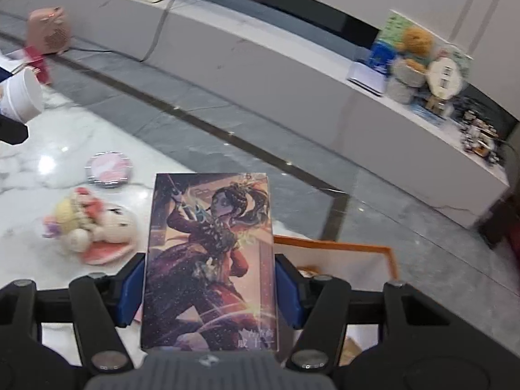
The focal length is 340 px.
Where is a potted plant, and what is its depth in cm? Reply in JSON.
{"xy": [503, 215], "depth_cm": 110.0}
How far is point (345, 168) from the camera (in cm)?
130.9
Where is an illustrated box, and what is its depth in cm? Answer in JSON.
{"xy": [212, 261], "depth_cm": 13.1}
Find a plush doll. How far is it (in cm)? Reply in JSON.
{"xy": [94, 225], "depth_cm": 42.0}
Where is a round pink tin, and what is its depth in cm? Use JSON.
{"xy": [110, 168], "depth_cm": 54.1}
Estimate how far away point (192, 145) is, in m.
1.230
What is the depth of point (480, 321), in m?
0.904
